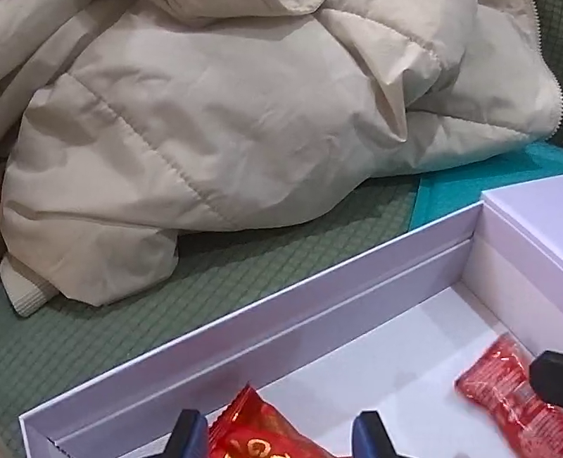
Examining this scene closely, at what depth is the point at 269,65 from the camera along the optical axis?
0.225m

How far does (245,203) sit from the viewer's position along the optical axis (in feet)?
0.776

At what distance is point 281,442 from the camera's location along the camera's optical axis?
0.142 meters

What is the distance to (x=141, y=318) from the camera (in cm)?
23.1

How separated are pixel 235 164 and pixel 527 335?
17.3cm

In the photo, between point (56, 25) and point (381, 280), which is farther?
point (56, 25)

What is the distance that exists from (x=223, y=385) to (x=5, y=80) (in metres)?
0.212

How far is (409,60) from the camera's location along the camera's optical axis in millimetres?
227

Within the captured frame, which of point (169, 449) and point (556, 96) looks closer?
point (169, 449)

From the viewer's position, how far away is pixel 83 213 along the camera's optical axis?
215 mm

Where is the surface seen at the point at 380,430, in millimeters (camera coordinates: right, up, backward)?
(25, -50, -98)

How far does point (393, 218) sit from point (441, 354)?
10.5 cm

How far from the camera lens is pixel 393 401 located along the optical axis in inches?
6.92

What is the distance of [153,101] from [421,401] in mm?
198

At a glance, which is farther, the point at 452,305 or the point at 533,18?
the point at 533,18

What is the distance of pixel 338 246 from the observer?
25.8cm

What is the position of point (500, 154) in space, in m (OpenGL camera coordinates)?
(0.175, 0.066, -0.318)

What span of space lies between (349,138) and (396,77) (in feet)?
0.147

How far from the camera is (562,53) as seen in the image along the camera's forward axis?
308 mm

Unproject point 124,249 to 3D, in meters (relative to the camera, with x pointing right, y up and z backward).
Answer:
(-0.085, -0.009, -0.224)

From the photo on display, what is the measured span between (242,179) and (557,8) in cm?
31.7

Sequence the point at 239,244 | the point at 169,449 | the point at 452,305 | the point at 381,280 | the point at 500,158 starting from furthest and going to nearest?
the point at 500,158 → the point at 239,244 → the point at 452,305 → the point at 381,280 → the point at 169,449

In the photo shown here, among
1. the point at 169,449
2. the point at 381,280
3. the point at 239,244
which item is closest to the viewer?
the point at 169,449
